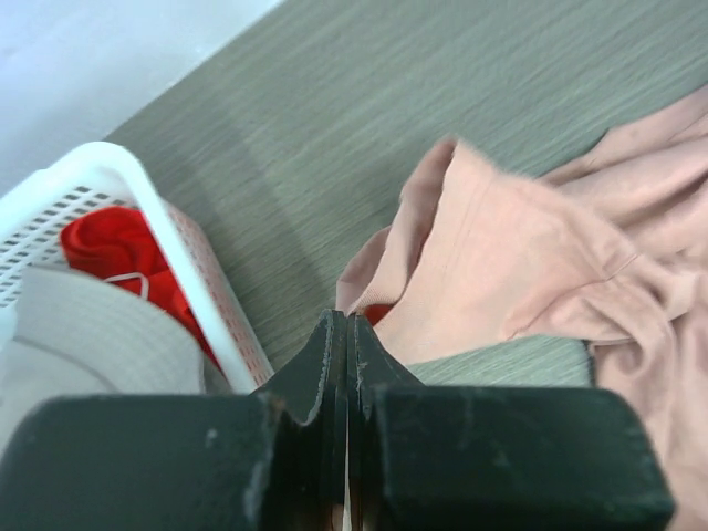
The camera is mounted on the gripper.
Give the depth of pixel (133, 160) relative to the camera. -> 25.8 cm.
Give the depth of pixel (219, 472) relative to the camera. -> 3.1 cm.
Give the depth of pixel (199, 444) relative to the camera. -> 3.2 cm.
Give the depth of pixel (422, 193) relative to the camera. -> 22.1 cm.
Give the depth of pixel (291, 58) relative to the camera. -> 34.5 cm.
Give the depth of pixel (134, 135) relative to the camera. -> 37.9 cm.
